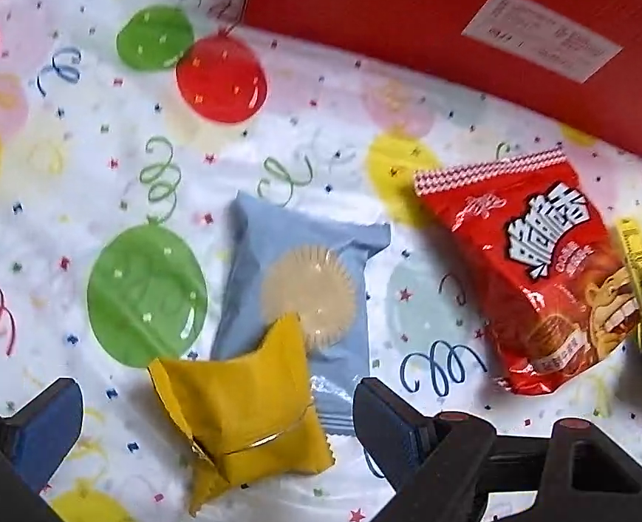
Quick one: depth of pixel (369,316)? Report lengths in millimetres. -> From the lens, pixel (369,316) is about 221 millimetres away.
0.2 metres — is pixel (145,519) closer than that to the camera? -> Yes
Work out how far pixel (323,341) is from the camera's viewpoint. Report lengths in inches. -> The distance between the lens and pixel (323,341) is 7.7 inches.
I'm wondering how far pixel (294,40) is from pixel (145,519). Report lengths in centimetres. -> Measured in 3D, the distance from pixel (145,519) to pixel (294,40) is 22.2 centimetres.
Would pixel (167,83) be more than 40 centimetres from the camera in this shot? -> No
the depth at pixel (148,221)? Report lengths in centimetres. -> Measured from the camera, pixel (148,221) is 20.3 centimetres away.
